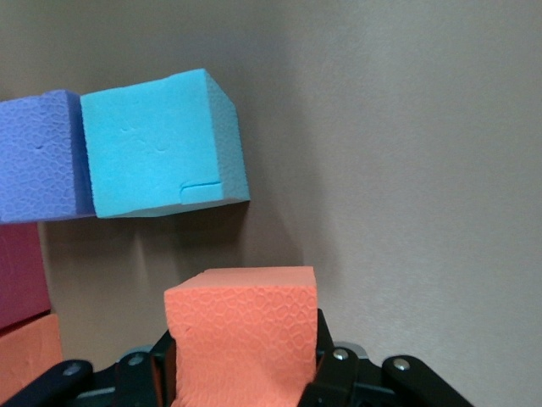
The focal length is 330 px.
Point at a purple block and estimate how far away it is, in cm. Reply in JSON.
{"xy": [44, 161], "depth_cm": 15.2}
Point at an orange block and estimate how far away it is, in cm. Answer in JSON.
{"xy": [241, 324], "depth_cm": 12.3}
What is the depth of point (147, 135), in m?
0.148
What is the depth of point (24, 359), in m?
0.188
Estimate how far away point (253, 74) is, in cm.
20.2
